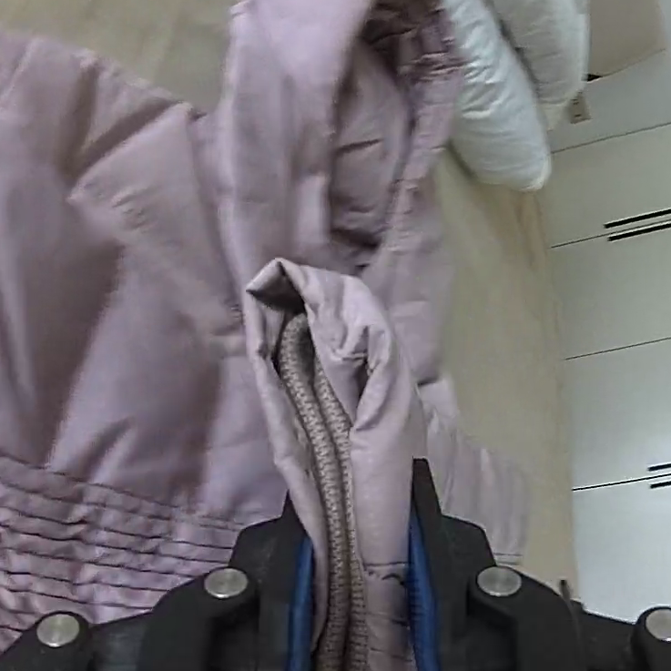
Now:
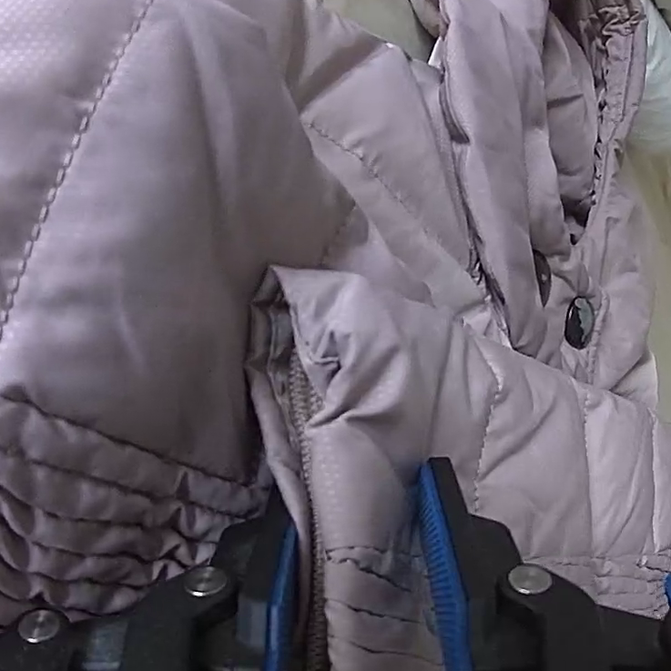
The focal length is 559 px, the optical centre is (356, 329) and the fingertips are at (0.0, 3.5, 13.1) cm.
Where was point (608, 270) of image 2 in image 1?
[392, 298]
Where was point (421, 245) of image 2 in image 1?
[174, 281]
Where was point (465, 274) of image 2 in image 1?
[220, 304]
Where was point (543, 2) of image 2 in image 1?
[342, 56]
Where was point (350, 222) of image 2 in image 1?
[122, 262]
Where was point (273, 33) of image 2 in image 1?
[56, 116]
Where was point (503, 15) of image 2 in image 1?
[291, 75]
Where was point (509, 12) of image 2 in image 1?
[304, 69]
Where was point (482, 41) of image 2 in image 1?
[258, 103]
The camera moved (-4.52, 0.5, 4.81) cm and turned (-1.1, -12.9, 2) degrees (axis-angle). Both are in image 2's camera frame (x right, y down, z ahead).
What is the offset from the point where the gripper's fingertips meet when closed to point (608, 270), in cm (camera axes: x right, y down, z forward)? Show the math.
Same point in image 1: (392, 298)
Lens distortion: too large to triangulate
Depth by eye ≈ 31.0 cm
Right of the camera ≈ 15.1 cm
Down from the camera ≈ -3.5 cm
From the fingertips = (right, down, depth) - fingertips = (15.1, -3.5, 31.0) - (0.0, 3.5, 13.1) = (15.1, -7.0, 17.9) cm
Would the fingertips close on that exact spot? no
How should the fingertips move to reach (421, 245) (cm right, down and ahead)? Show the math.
Same point in image 1: (174, 281)
Lens distortion: too large to triangulate
Depth by eye ≈ 17.5 cm
Right of the camera = (x - centre x) * depth / focal length = (421 - 356) * 17.5 / 559 = 2.0 cm
Down from the camera = (y - centre y) * depth / focal length = (245 - 329) * 17.5 / 559 = -2.6 cm
From the fingertips = (right, down, depth) - fingertips = (2.0, -2.6, 17.5) - (0.0, 3.5, 13.1) = (2.0, -6.1, 4.4) cm
Would the fingertips close on that exact spot? no
